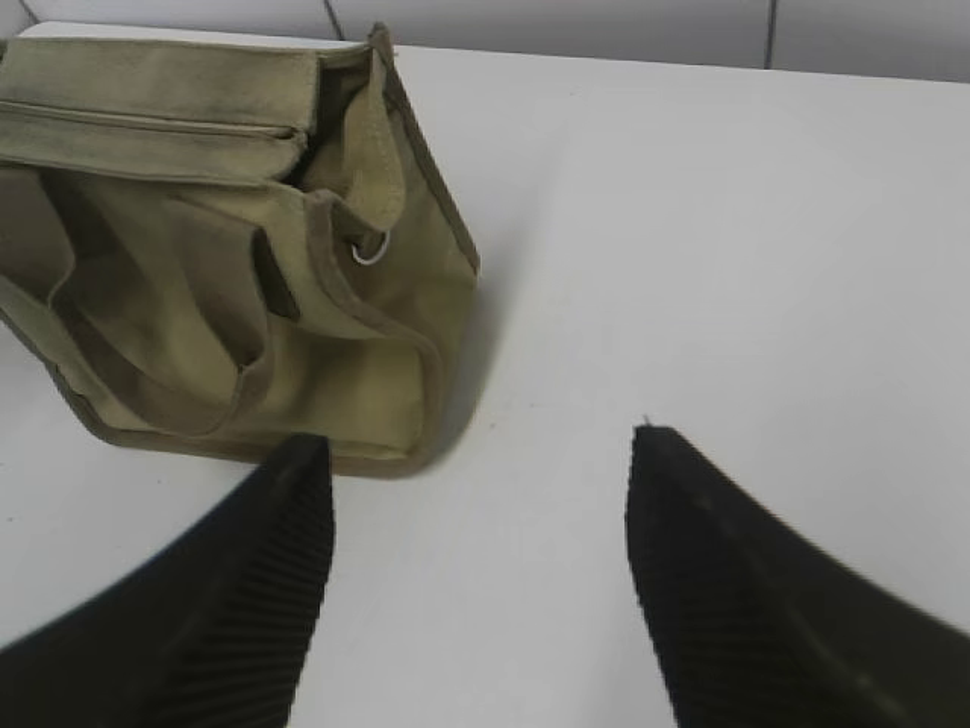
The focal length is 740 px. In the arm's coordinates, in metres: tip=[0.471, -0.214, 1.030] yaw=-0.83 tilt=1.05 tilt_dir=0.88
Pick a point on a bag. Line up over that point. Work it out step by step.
Bag: pixel (240, 258)
Spot straight below the gripper: (606, 713)
Offset right in the picture ≈ -0.116 m
Offset up in the picture ≈ 0.147 m
Picture right, in the arm's axes = (cos(yaw), sin(yaw)) = (cos(-0.83), sin(-0.83)) = (0.675, -0.738)
Picture up, in the arm's axes = (-sin(yaw), cos(yaw)) = (0.738, 0.675)
Move = offset right × picture right + offset up × picture up = -0.116 × (0.675, -0.738) + 0.147 × (0.738, 0.675) = (0.030, 0.185) m
New position = tip + move = (0.471, -0.214) + (0.030, 0.185) = (0.501, -0.029) m
Distance to move = √(0.030² + 0.185²) = 0.187 m
Lined up before the move (within 0.02 m)? 0.187 ≥ 0.02, so no
